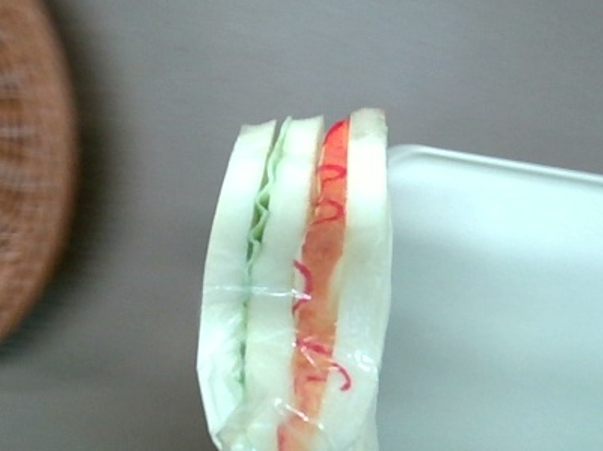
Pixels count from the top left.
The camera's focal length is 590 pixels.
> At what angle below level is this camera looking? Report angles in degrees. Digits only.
79
